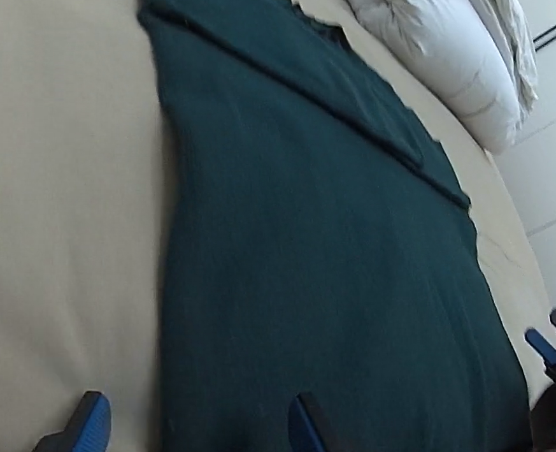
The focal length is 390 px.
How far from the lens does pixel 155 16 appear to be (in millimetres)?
216

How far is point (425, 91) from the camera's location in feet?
2.629

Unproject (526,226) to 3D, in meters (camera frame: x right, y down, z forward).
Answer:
(1.316, -0.067, 1.748)

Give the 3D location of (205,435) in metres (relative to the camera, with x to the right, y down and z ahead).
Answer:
(-0.023, 0.070, 0.116)

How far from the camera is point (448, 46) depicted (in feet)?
2.391

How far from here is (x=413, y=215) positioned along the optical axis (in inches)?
13.48

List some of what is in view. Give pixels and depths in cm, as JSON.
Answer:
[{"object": "white duvet", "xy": [432, 16], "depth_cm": 69.0}, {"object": "dark green sweater", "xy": [293, 208], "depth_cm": 20.7}]

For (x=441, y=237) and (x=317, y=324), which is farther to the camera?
(x=441, y=237)

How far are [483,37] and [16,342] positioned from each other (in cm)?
99.8

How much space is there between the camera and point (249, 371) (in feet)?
0.454

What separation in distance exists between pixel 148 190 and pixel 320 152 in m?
0.145

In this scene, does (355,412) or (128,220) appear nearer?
(128,220)

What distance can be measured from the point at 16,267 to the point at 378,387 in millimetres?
179

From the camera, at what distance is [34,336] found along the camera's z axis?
0.093 m

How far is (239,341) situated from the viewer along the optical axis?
141 mm

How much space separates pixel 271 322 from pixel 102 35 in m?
0.173

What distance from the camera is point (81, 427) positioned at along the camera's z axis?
3.07 inches

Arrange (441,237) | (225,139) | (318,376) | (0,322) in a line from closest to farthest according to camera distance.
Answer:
(0,322) → (318,376) → (225,139) → (441,237)
